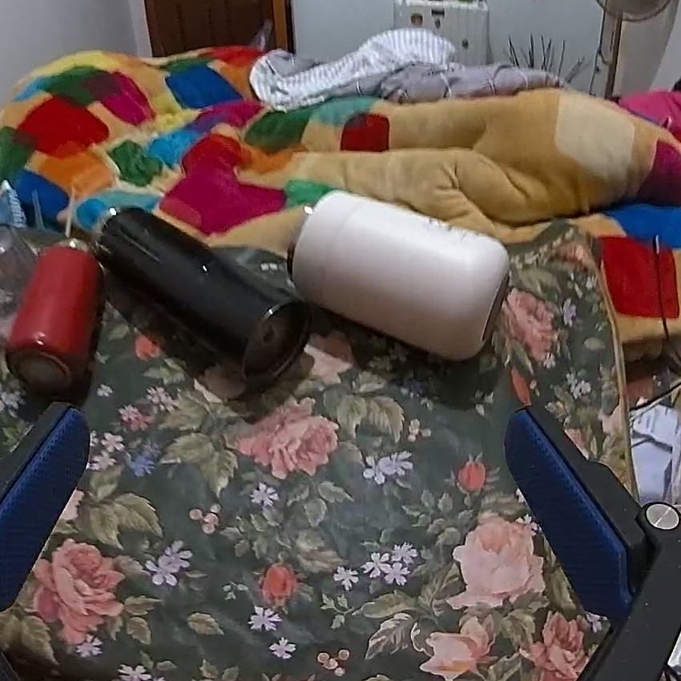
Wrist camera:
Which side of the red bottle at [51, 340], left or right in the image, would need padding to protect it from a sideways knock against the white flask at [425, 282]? right
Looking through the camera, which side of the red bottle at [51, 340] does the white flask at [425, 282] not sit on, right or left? left
